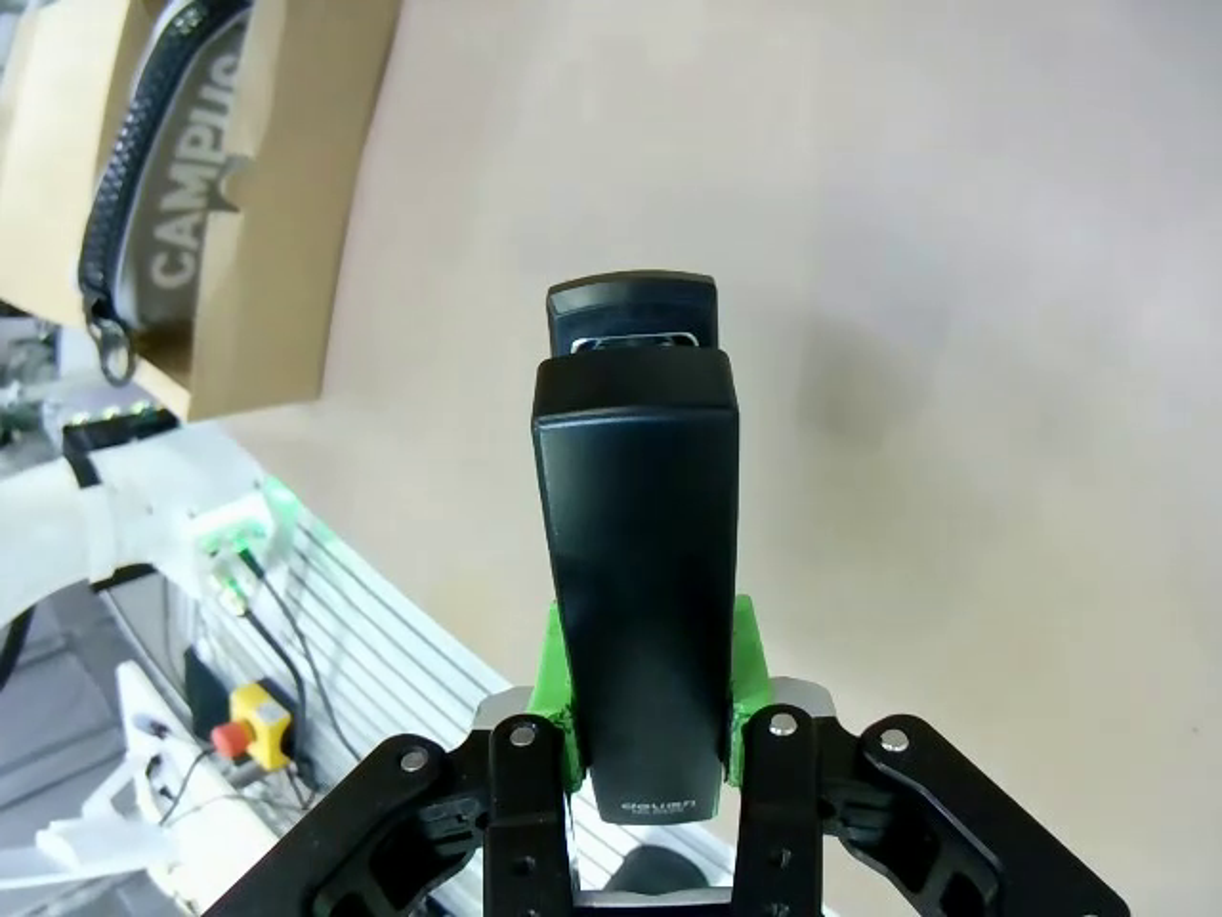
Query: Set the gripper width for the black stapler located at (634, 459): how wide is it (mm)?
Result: 28
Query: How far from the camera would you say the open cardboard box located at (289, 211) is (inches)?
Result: 11.7
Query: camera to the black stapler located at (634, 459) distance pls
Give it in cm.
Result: 9.6
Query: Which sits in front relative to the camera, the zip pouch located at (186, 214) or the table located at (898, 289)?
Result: table
